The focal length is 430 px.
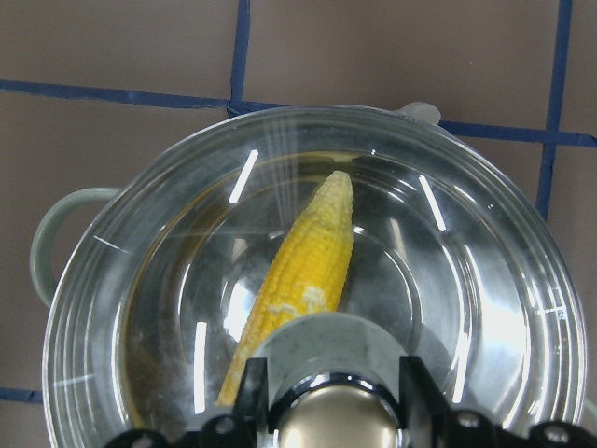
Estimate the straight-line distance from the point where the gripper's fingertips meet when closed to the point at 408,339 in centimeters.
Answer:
15.3

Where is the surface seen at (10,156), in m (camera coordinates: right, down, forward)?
(-0.223, -0.052, 0.333)

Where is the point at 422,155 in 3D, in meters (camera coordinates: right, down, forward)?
(0.060, -0.034, 0.213)

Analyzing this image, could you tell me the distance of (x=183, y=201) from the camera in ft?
0.693

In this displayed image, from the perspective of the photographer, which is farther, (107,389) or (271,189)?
(271,189)

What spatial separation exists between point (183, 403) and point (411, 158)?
0.612 feet

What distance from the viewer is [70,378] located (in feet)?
0.653

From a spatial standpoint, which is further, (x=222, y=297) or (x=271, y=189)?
(x=222, y=297)

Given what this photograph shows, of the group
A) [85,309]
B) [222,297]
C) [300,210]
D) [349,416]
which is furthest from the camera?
[222,297]

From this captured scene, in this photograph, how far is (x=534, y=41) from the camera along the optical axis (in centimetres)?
32.6

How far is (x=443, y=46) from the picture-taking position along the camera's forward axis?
1.073 feet

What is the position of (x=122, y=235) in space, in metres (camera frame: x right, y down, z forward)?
(-0.084, 0.005, 0.204)

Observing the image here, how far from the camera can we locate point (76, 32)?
0.328m

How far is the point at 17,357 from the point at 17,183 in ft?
0.451

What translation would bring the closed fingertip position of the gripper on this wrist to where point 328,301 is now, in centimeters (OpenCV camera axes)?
(0.4, -1.5, 8.3)

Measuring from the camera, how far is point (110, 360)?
0.698ft

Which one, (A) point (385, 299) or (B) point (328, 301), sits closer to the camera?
(B) point (328, 301)

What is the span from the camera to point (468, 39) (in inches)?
12.86

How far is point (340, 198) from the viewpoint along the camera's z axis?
0.251 m

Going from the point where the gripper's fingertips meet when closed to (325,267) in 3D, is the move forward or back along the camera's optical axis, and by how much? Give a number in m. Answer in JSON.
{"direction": "forward", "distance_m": 0.081}

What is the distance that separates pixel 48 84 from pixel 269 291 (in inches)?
9.53

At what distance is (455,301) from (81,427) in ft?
0.726

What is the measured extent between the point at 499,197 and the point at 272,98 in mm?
186

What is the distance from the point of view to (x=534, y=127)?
329mm

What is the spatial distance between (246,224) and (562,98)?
10.12 inches

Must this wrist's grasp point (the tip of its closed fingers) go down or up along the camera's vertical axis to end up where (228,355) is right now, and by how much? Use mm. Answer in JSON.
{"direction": "down", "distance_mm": 29}

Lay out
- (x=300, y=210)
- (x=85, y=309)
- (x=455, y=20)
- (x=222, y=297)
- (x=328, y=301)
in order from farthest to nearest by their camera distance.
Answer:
1. (x=455, y=20)
2. (x=222, y=297)
3. (x=300, y=210)
4. (x=328, y=301)
5. (x=85, y=309)
